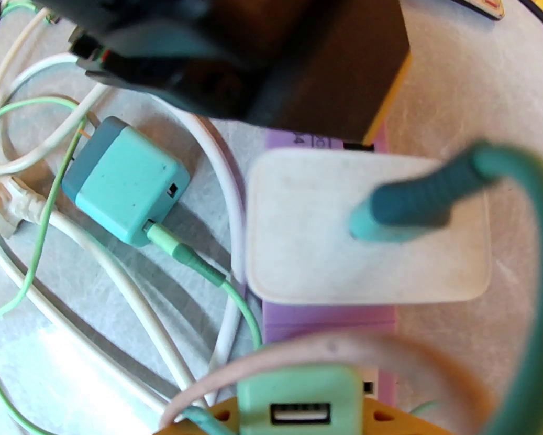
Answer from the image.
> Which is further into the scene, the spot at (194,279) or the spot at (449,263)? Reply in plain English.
Between the spot at (194,279) and the spot at (449,263), the object deeper in the scene is the spot at (194,279).
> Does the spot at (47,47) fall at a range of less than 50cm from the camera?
Yes.
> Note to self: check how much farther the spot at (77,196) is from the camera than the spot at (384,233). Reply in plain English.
Measured from the camera, the spot at (77,196) sits behind the spot at (384,233) by 6.6cm.
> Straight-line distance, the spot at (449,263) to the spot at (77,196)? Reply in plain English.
The actual distance between the spot at (449,263) and the spot at (77,196) is close to 14.2cm.
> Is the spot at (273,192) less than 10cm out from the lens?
Yes.
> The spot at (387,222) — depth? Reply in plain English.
In this image, the depth of the spot at (387,222) is roughly 6.7cm.
